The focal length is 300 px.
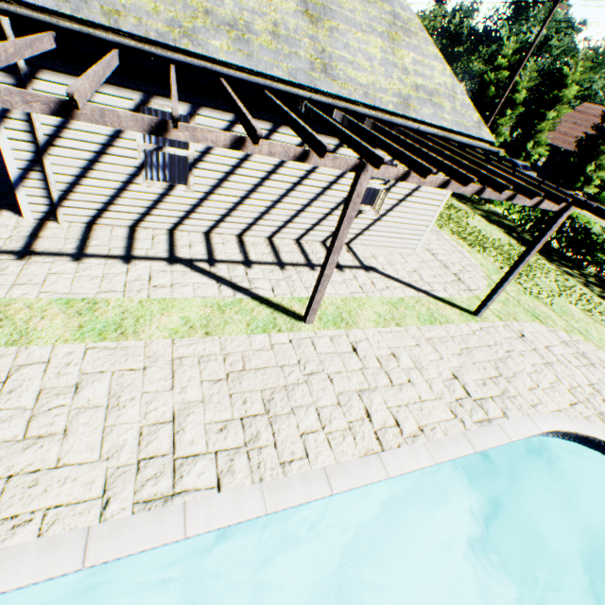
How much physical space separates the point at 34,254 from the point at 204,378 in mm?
4000

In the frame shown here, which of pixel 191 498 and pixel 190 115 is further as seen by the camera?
pixel 190 115

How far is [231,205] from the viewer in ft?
23.5

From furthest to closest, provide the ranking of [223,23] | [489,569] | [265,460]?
[489,569] > [223,23] > [265,460]

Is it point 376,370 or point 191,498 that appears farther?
point 376,370

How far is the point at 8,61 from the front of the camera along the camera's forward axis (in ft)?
10.2

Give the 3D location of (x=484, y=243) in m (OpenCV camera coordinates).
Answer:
(7.30, -2.37, 12.13)

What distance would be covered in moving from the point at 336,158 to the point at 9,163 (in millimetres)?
5866

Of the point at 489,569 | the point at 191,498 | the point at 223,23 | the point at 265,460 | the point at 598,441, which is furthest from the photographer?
the point at 489,569

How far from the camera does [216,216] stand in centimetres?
723

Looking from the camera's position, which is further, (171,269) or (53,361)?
(171,269)

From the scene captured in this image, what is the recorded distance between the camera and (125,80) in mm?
5133

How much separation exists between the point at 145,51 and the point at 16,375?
4.99 m

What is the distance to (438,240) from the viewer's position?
11266 millimetres

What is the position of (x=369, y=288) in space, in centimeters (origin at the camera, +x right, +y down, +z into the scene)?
(164, -34, 746)

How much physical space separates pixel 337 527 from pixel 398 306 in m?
4.74

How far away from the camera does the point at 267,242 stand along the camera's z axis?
788 centimetres

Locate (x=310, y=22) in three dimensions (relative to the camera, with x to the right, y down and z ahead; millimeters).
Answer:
(161, -5603, 6047)

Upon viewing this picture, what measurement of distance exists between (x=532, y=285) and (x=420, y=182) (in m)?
8.48

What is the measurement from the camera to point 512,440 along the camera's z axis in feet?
16.5

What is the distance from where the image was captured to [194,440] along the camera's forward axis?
373 cm

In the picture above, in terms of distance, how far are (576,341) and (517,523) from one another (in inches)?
191

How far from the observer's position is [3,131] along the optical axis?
509cm
